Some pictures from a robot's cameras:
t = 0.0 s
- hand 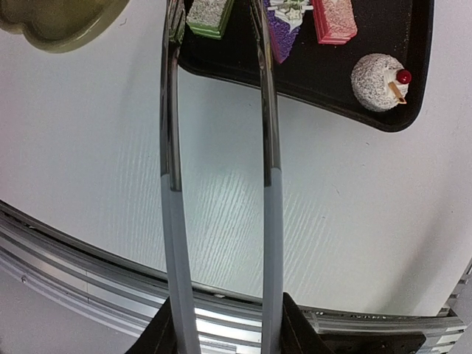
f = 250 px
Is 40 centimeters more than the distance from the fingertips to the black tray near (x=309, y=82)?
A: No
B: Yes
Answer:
B
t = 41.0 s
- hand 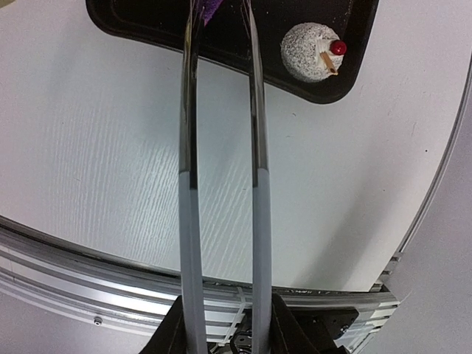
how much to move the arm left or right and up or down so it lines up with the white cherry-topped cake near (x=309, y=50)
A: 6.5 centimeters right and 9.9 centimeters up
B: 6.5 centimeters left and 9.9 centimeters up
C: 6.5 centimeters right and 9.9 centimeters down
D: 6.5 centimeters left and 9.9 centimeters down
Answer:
A
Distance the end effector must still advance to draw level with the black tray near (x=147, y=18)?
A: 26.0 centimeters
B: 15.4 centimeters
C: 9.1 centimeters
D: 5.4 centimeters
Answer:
B
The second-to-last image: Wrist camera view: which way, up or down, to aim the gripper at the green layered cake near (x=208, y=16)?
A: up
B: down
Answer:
A
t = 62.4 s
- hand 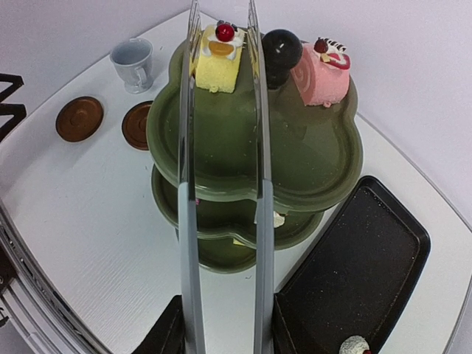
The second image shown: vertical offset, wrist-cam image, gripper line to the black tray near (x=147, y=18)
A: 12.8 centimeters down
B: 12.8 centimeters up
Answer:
B
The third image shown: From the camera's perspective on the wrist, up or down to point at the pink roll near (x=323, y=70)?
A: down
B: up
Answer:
B
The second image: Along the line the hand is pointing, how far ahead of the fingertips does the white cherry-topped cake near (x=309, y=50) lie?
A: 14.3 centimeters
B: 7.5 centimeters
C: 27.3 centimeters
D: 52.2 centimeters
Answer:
A
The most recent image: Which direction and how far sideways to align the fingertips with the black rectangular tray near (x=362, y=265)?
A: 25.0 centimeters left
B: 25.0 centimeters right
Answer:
B
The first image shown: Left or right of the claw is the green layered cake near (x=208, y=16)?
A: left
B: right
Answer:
A
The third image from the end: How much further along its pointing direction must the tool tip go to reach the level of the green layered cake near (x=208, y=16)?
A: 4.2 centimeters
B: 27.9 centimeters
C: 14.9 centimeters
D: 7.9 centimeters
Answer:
C
